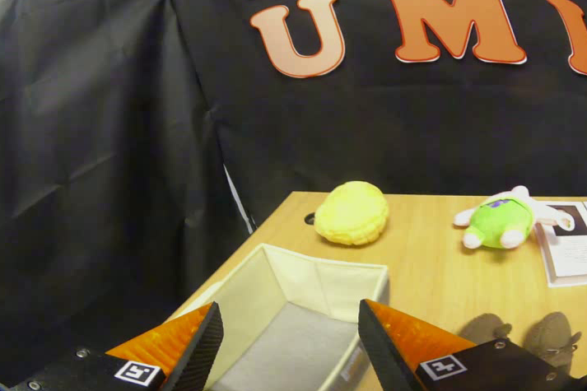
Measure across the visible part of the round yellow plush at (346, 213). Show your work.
True span ≈ 15.0 cm
Edge pixels: (315, 213), (388, 213)
Apparent span = 388 - 315 = 73 px
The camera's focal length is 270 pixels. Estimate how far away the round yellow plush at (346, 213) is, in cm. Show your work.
Distance = focal length * true span / apparent span = 270 * 15.0 / 73 = 55.5 cm
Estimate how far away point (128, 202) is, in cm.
76.5
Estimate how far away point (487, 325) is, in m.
0.283
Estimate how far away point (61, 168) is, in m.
0.598
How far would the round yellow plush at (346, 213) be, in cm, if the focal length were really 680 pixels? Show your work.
Distance = focal length * true span / apparent span = 680 * 15.0 / 73 = 139.7 cm
